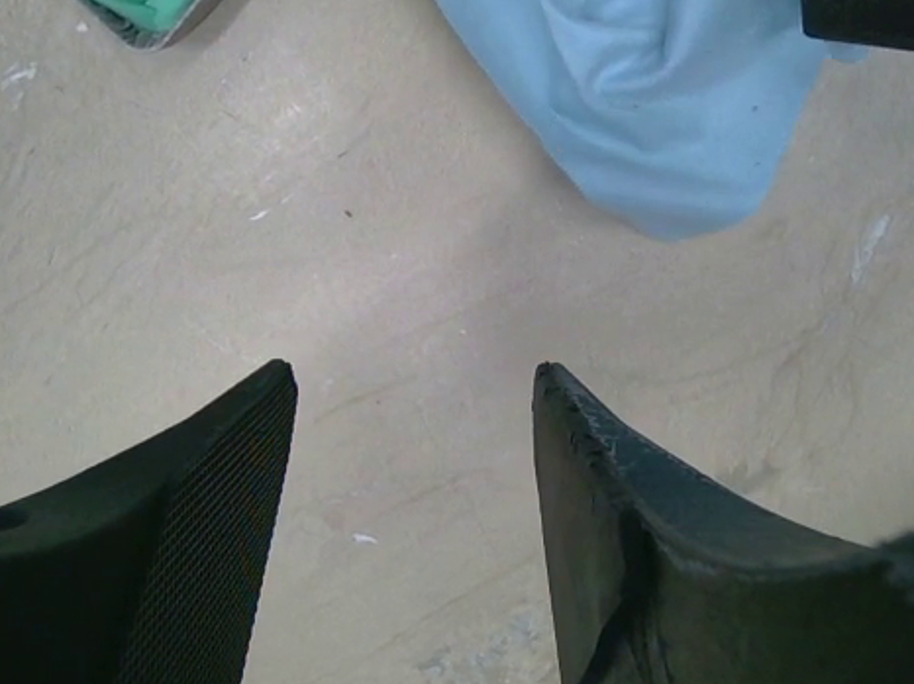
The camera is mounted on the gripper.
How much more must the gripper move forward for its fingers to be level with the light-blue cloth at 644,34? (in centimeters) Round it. Approximately 9 centimetres.
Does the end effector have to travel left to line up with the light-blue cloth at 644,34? Nope.
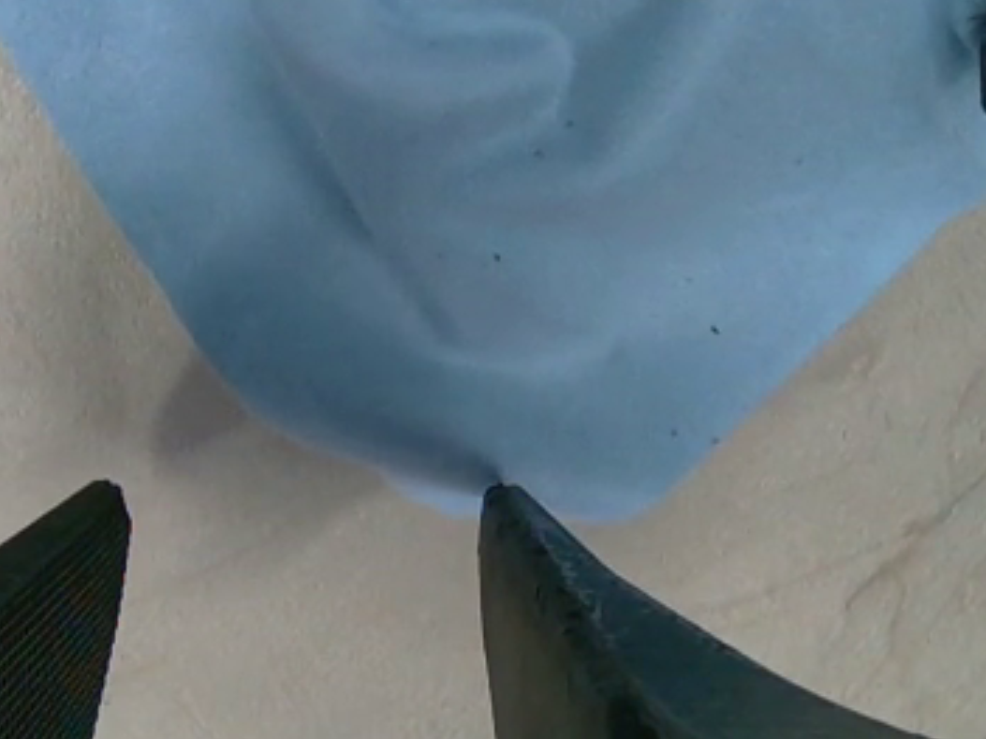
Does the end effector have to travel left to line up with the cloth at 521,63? Nope.
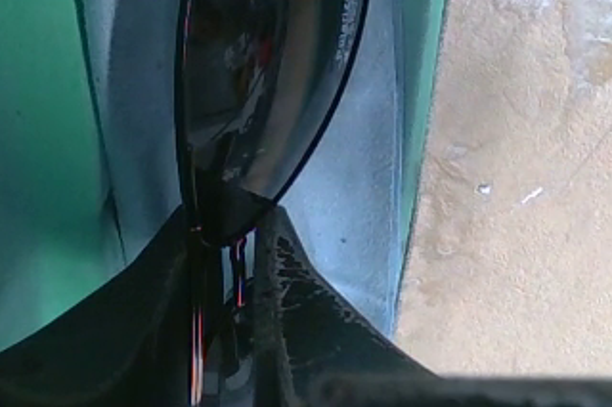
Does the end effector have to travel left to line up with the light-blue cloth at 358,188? Nope.
